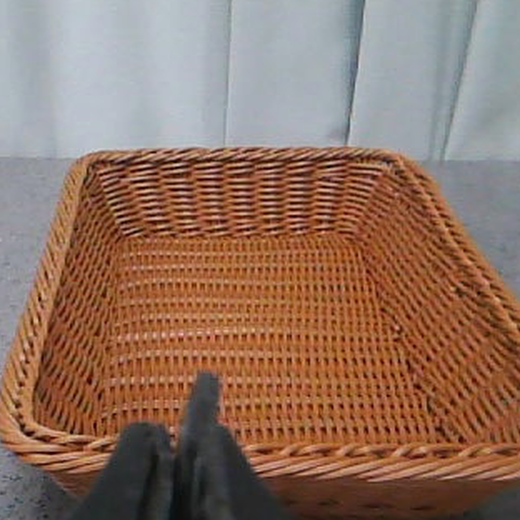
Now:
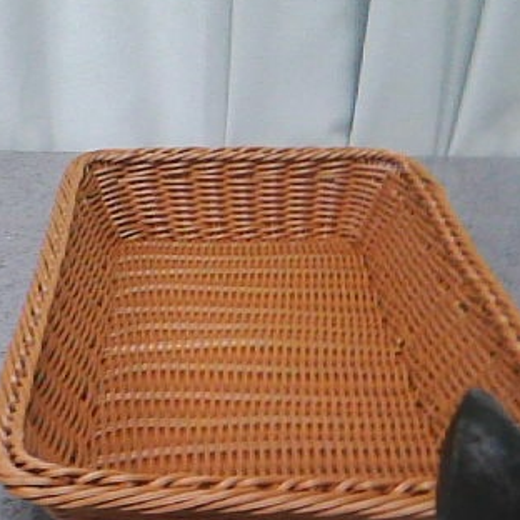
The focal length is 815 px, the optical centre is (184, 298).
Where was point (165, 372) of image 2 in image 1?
[169, 358]
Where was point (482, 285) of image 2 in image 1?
[476, 271]
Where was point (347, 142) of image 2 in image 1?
[344, 143]
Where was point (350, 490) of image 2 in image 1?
[349, 455]
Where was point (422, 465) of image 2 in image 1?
[420, 441]
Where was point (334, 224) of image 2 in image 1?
[332, 221]
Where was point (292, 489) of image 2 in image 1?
[293, 454]
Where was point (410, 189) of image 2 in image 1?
[406, 185]
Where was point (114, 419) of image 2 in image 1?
[119, 401]
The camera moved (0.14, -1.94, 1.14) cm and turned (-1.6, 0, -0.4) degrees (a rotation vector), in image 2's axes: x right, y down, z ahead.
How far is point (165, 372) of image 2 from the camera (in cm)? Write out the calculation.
In image 1: (169, 358)
Lens distortion: small
Without the rotation = (169, 358) rotated by (1.6, 0, 0.4) degrees = (169, 335)
Parallax in y = 335 − 372 = -37 px
Pixels from centre = 335 − 298 = 37 px
Depth = (focal length × move down − pixels from centre × move ahead) / parallax = (815 × (-1.94) − 37 × 1.14) / (-37) = (-1581.1 − 42.18) / (-37) = -1623.28 / (-37) = 43.9 cm
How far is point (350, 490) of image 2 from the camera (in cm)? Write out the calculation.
In image 1: (349, 455)
Lens distortion: small
Without the rotation = (349, 455) rotated by (1.6, 0, 0.4) degrees = (347, 433)
Parallax in y = 433 − 490 = -57 px
Pixels from centre = 433 − 298 = 135 px
Depth = (focal length × move down − pixels from centre × move ahead) / parallax = (815 × (-1.94) − 135 × 1.14) / (-57) = (-1581.1 − 153.9) / (-57) = -1735 / (-57) = 30.4 cm
